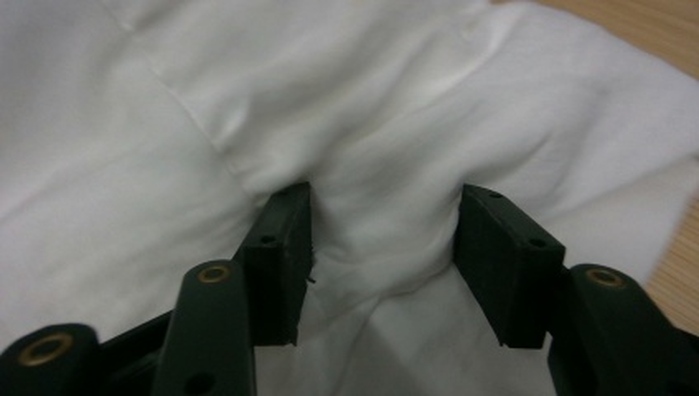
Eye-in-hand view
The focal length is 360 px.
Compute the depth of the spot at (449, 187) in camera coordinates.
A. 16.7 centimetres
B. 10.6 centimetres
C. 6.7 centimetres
B
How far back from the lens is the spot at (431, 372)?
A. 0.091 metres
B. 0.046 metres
A
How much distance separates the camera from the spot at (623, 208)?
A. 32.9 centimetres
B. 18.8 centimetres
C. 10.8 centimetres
C
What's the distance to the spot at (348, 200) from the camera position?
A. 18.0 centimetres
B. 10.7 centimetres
B
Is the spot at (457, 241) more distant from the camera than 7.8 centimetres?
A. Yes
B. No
A
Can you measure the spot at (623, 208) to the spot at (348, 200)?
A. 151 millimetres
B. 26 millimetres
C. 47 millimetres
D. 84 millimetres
D
